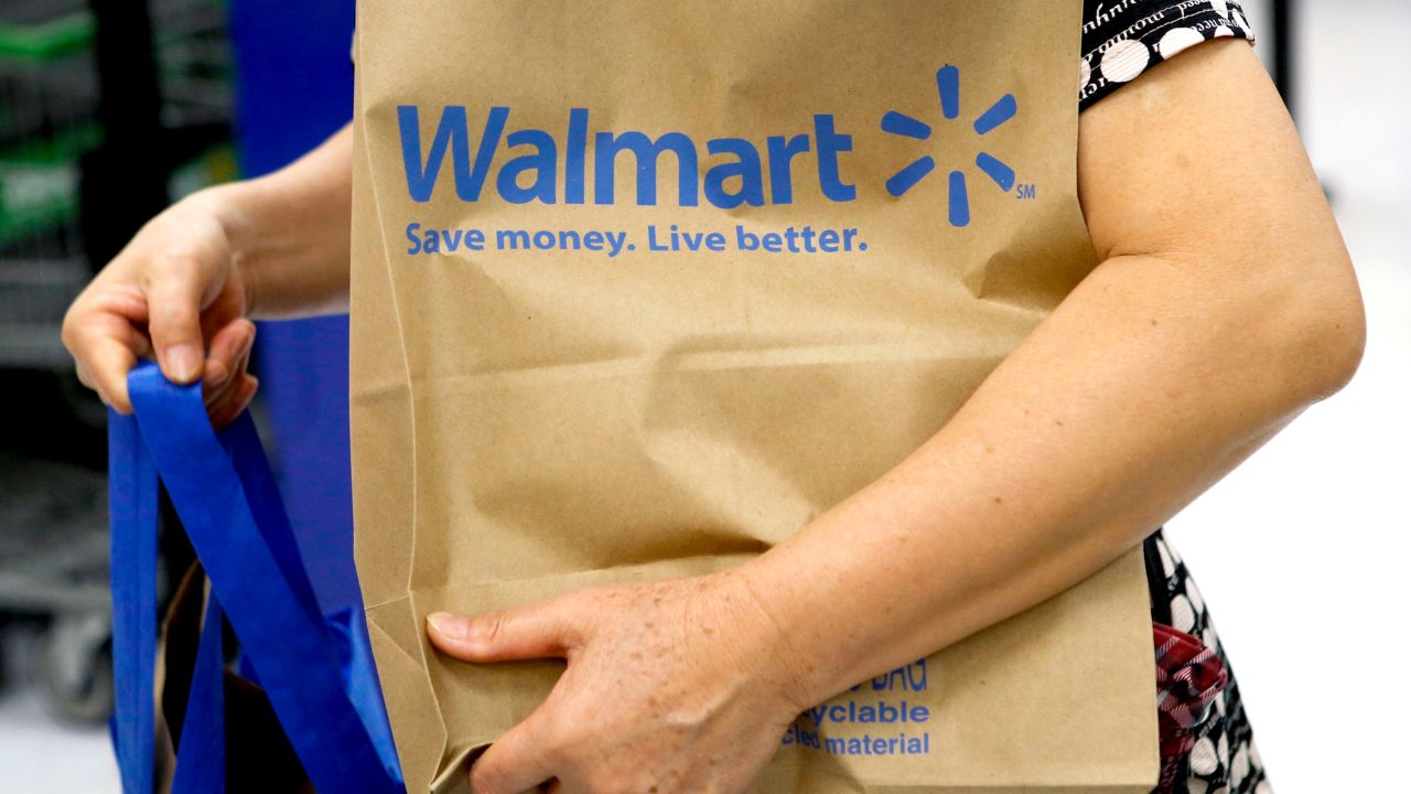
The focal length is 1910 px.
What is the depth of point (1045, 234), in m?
0.859
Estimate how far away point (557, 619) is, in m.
0.850
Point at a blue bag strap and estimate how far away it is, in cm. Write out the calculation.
Location: (250, 583)
Opposite edges: (149, 363), (343, 792)
Apparent size = sqrt((343 - 149)^2 + (792 - 363)^2) = 471 px
True size ≈ 22.0 cm
Depth = focal length * true size / apparent size = 1910 * 22.0 / 471 = 89.2 cm
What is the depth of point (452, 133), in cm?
84.2
